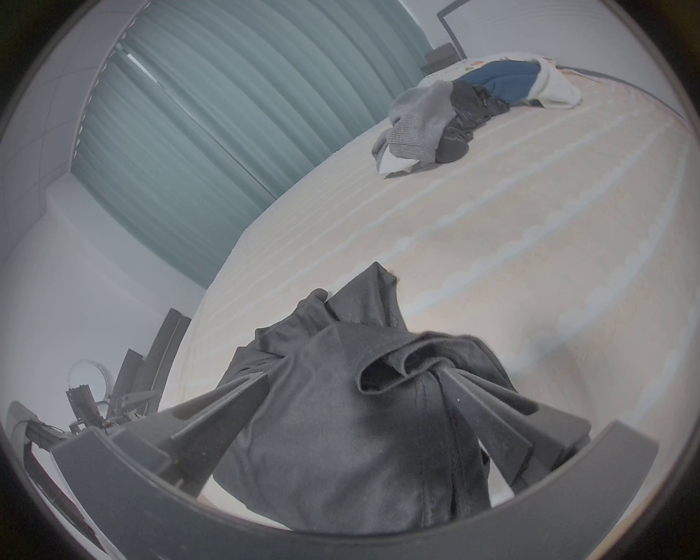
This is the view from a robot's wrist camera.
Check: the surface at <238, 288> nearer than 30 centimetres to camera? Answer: No
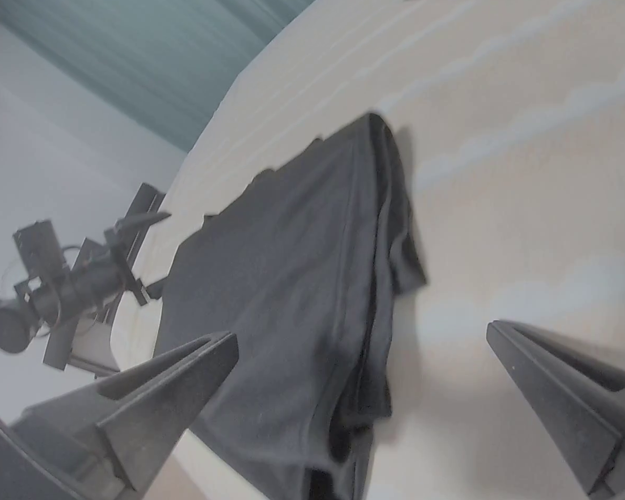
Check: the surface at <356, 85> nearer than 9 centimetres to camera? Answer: No
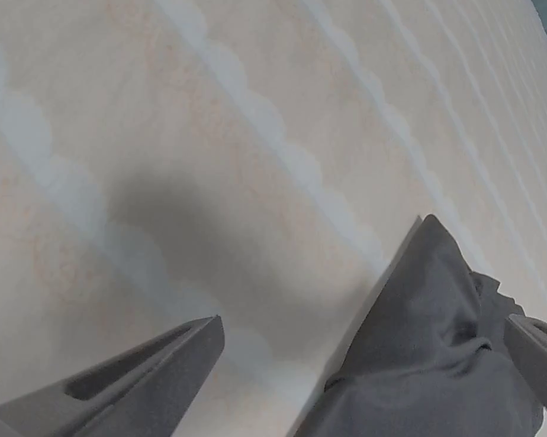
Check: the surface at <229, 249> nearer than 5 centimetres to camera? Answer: No
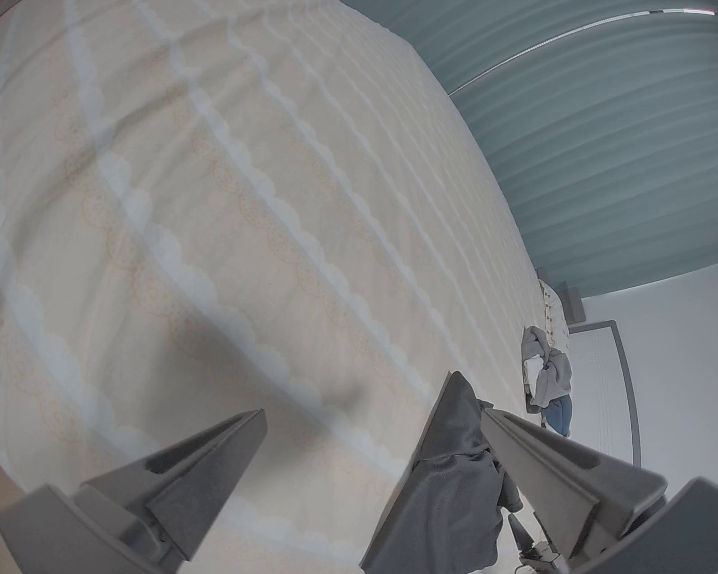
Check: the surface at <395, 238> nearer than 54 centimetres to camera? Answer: Yes
